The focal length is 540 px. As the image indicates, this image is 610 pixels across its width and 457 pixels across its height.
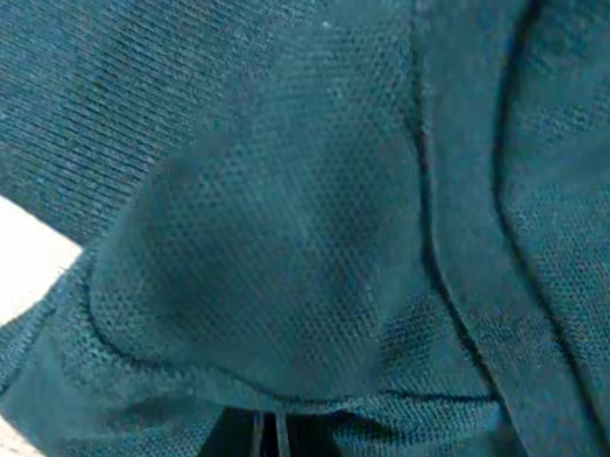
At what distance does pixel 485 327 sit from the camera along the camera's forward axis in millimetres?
100

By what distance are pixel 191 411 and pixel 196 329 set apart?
0.018m

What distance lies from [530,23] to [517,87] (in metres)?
0.010

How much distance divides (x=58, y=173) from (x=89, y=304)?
2.3 cm

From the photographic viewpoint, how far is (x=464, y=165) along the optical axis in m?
0.093

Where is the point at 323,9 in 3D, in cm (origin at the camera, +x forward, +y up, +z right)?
(8.9, 3.7, 0.3)

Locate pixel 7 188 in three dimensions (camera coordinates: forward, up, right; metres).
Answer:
(0.089, 0.007, -0.051)

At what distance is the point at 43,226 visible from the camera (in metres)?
0.092

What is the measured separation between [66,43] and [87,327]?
0.155ft

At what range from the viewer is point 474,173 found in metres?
0.094

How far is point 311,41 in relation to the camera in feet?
0.288

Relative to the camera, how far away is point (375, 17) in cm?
8.6

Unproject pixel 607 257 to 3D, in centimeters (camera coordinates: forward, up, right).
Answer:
(10.0, -0.5, 5.5)

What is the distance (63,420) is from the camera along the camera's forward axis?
92mm

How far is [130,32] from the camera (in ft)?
0.287

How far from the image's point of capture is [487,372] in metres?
0.103

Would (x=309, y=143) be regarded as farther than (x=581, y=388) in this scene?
No

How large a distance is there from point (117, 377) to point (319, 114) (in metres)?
0.054
